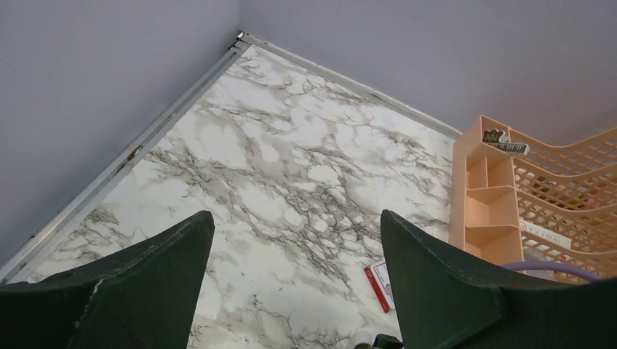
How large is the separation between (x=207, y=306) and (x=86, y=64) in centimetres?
33.4

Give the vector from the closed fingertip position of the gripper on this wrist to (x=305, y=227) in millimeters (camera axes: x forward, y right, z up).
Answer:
(337, -1, -56)

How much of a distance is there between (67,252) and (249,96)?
38.2cm

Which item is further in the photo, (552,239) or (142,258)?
(552,239)

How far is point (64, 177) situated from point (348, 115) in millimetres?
489

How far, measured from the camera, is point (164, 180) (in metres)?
0.47

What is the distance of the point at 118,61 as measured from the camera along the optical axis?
0.43 meters

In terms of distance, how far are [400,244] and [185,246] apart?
79 millimetres

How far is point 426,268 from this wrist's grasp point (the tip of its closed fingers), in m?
0.07

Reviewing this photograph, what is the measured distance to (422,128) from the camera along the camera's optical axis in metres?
0.69

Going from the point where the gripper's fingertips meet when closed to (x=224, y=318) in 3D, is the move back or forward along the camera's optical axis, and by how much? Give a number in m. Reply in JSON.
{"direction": "forward", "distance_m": 0.240}

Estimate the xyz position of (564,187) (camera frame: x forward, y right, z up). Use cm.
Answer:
(59.9, 48.7, -1.7)

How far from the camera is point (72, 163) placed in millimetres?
429

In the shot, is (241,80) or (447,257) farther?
(241,80)

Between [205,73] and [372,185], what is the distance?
40.1 centimetres

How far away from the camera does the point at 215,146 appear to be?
52.5 cm

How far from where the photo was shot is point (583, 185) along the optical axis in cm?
58.6

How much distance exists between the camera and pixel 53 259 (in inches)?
14.78

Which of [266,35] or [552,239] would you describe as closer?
[552,239]

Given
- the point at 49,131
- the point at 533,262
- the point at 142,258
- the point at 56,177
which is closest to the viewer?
the point at 142,258

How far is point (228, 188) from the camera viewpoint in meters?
0.49

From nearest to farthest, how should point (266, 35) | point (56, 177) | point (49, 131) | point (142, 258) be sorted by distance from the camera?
point (142, 258), point (49, 131), point (56, 177), point (266, 35)

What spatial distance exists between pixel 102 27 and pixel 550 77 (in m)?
0.72

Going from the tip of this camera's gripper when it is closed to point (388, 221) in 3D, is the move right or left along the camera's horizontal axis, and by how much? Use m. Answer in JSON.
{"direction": "right", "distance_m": 0.040}

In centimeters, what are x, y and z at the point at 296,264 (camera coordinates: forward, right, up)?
(45.0, -2.1, -12.3)

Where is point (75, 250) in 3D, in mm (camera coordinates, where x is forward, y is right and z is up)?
(387, -293, -90)

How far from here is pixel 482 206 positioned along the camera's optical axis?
22.53 inches
